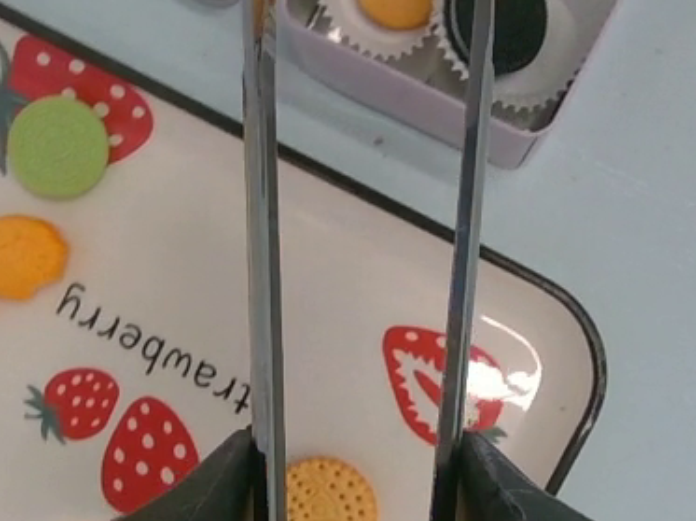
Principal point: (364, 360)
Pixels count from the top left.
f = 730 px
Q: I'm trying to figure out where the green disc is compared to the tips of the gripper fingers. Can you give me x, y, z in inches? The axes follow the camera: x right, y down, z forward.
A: -5.2, -4.3, 6.6
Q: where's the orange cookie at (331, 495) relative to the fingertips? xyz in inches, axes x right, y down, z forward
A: -0.5, 1.6, 6.3
